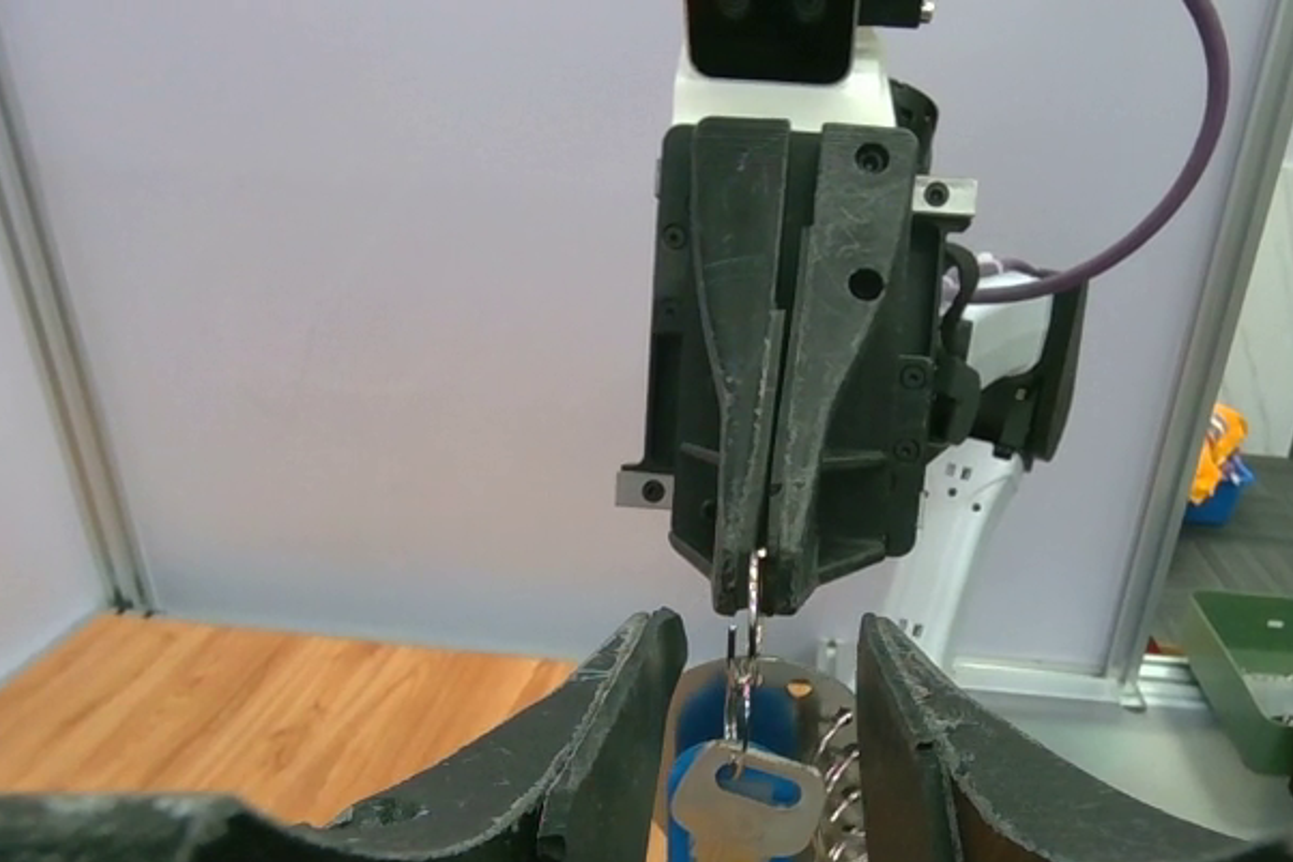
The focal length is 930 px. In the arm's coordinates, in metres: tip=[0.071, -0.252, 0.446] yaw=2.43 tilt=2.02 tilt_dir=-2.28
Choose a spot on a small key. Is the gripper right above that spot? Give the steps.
Small key: pixel (746, 832)
Spot straight below the gripper: (756, 672)
Gap right in the image: about -0.001 m
Gap up in the image: about -0.016 m
Image right, in the arm's axes = (cos(yaw), sin(yaw)) = (cos(2.43), sin(2.43)) = (-0.757, 0.653)
Image up, in the arm's axes = (-sin(yaw), cos(yaw)) = (-0.653, -0.757)
Move = gap right * image right + gap up * image up = -0.001 * (-0.757, 0.653) + (-0.016) * (-0.653, -0.757) = (0.011, 0.011) m
Goal = tip + move = (0.071, -0.252) + (0.011, 0.011) = (0.082, -0.241) m
Length of the move = sqrt(0.011^2 + 0.011^2) = 0.016 m
Lined up (within 0.02 m)? 0.016 < 0.02, so yes
